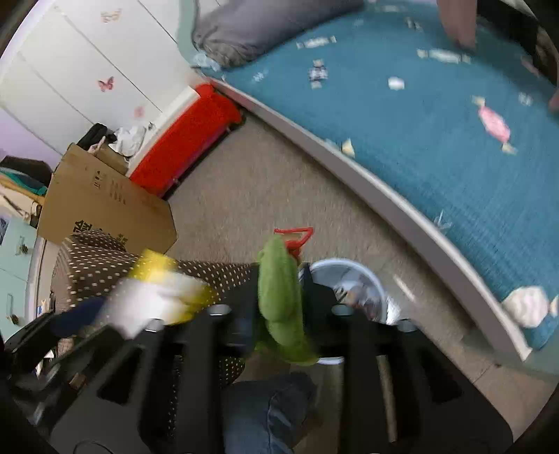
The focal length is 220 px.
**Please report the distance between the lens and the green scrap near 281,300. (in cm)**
About 7.8 centimeters

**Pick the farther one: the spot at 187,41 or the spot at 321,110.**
The spot at 187,41

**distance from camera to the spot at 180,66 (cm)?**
About 110.6 centimeters

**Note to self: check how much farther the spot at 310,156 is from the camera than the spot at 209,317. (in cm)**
About 91.5 centimeters

